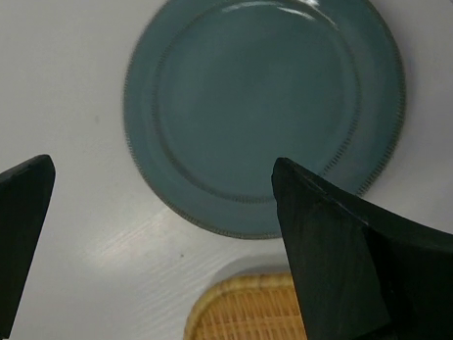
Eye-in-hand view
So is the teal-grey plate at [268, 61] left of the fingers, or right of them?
right
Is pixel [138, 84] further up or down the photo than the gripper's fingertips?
up
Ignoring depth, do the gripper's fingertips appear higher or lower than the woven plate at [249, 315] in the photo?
higher
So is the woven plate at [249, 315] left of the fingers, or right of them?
right
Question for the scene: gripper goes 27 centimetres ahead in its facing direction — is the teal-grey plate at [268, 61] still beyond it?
no
